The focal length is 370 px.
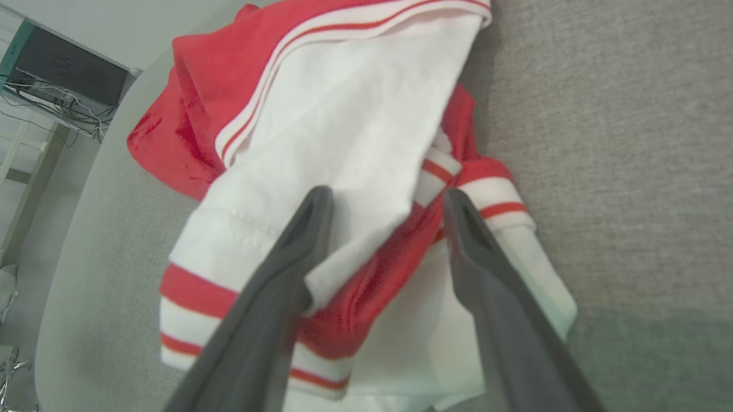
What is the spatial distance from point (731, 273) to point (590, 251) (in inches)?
1.36

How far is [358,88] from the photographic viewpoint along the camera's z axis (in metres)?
0.13

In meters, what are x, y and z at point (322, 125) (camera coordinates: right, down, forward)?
(-0.015, -0.027, 0.122)

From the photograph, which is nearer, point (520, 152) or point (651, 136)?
point (651, 136)

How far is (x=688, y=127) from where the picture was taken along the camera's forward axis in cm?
10.2

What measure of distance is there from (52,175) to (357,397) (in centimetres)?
336.1

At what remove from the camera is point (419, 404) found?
4.85 inches

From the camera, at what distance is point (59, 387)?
0.38 meters

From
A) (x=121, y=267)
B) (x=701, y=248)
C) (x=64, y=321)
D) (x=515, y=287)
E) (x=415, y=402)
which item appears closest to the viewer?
(x=515, y=287)

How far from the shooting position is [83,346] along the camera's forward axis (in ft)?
1.18

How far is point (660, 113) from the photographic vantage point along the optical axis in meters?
0.11

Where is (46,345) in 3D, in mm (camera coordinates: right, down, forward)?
(-365, 159, 440)

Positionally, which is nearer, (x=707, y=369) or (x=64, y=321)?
(x=707, y=369)

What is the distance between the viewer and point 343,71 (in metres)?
0.14

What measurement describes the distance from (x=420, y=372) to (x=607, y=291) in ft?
0.20

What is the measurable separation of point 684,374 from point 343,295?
0.305ft

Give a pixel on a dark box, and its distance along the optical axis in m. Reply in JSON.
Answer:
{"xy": [67, 73], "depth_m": 1.891}

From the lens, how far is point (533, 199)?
0.13 meters
